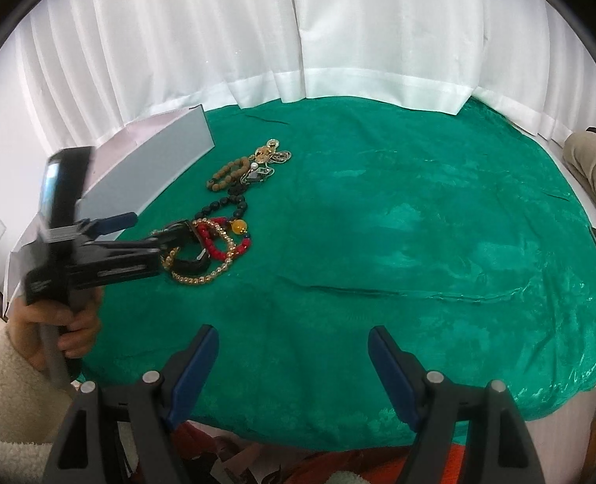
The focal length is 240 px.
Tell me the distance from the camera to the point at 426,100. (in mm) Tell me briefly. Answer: It's about 453 mm away.
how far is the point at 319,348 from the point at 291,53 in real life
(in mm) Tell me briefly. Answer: That's roughly 631 mm.
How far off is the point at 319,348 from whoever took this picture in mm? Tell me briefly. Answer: It's about 160 mm away.
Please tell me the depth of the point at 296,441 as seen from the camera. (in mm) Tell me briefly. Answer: Approximately 120 mm.
